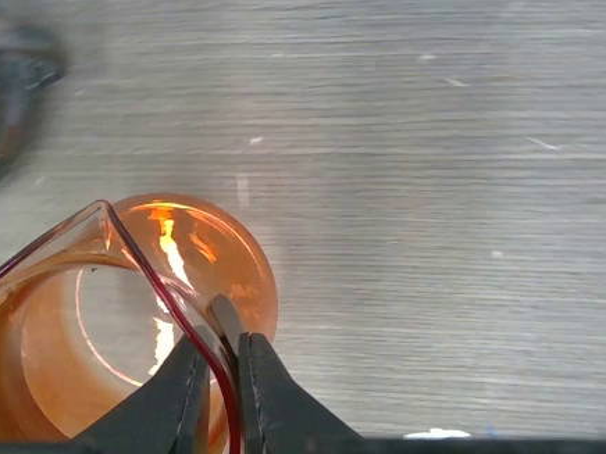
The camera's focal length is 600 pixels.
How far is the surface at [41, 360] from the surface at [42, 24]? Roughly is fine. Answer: 0.21 metres
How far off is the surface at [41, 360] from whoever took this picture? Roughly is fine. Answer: 0.15 metres
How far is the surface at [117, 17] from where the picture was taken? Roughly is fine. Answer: 0.30 metres
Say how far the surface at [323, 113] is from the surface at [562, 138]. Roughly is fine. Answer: 0.11 metres
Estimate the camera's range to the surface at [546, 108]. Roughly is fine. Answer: 0.29 metres
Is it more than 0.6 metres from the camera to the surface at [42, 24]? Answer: no
